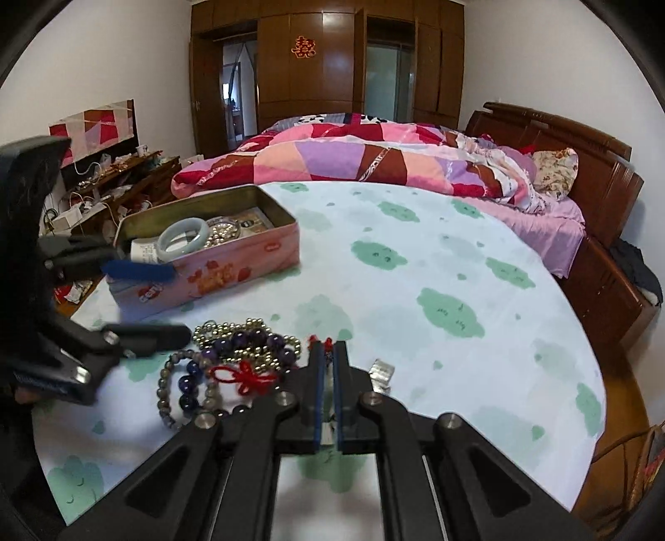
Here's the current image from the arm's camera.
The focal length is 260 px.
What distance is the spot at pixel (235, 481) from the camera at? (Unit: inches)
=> 1.7
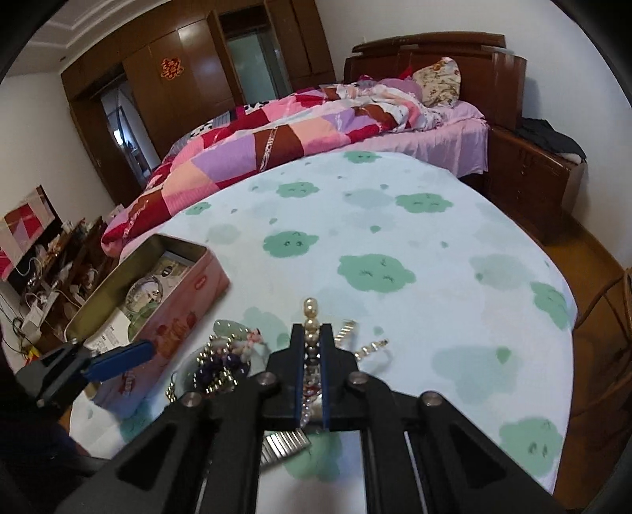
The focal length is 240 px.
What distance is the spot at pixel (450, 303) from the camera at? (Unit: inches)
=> 6.7
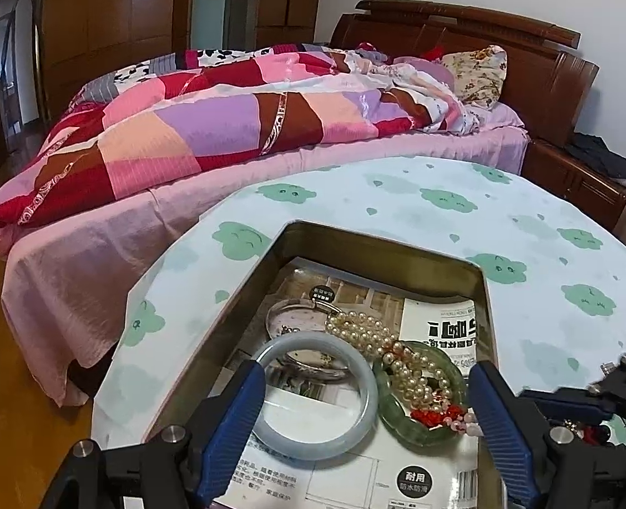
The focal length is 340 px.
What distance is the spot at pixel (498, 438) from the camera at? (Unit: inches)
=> 3.0
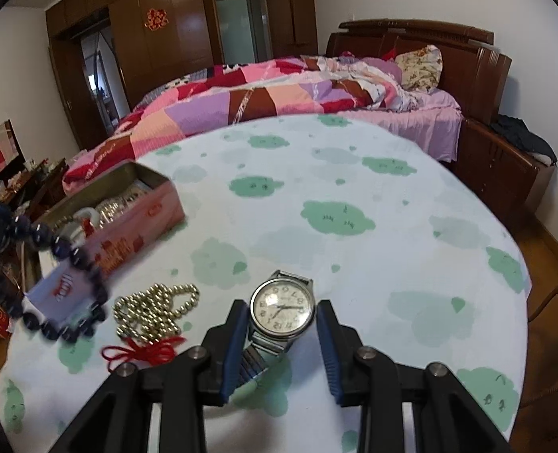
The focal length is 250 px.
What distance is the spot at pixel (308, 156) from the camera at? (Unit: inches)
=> 12.5
